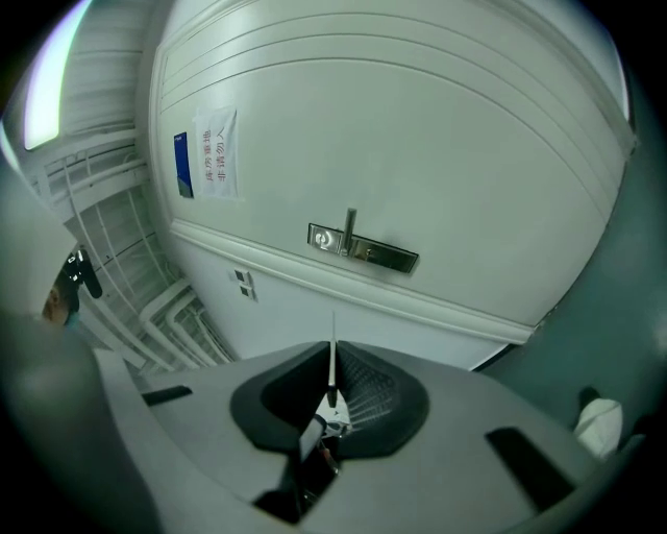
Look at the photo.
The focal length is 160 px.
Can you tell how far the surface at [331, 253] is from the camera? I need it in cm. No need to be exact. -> 50
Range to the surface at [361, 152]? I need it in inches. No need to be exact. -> 13
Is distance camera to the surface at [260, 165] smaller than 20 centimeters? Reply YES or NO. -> NO
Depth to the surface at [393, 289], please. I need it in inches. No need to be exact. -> 20
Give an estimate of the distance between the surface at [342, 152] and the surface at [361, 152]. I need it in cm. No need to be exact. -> 4
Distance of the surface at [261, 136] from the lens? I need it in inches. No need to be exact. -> 14
